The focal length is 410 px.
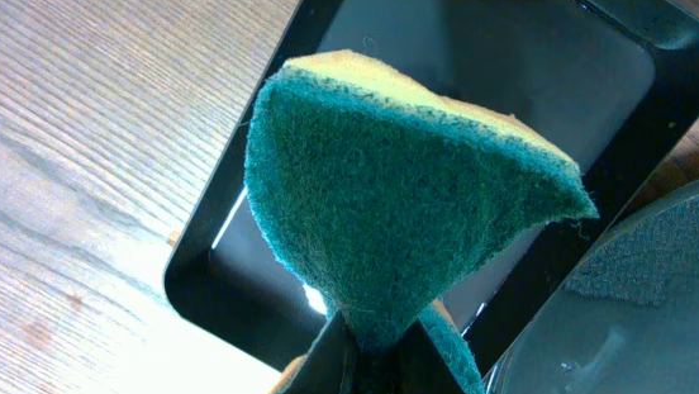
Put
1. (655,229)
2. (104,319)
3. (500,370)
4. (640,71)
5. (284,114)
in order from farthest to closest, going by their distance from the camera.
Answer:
1. (104,319)
2. (500,370)
3. (655,229)
4. (640,71)
5. (284,114)

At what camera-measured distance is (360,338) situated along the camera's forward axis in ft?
0.27

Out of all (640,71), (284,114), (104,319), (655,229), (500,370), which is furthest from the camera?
(104,319)

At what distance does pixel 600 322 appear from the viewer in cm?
25.4

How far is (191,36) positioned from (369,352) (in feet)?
0.74

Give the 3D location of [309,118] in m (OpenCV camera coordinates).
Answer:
(-0.007, -0.015, 0.076)

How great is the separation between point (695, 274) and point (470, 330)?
0.14 metres

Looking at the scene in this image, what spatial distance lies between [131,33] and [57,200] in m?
0.12

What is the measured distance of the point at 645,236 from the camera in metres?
0.23

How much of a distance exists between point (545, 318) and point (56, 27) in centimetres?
35.2

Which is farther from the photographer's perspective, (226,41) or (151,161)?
(151,161)

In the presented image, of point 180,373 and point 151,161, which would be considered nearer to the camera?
point 151,161

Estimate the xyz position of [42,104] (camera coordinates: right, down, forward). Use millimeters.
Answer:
(-194, -59, 269)

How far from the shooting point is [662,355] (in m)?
0.26

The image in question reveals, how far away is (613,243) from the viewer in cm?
23.9

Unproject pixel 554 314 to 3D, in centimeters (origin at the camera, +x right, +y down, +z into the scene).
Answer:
(13.1, 7.6, 25.7)

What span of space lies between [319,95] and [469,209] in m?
0.04

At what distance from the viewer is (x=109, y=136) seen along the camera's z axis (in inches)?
10.56

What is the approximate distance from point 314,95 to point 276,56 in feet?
0.45

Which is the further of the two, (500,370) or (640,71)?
(500,370)

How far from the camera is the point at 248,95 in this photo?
9.79 inches

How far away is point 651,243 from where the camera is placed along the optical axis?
0.24 m

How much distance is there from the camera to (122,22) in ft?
0.81
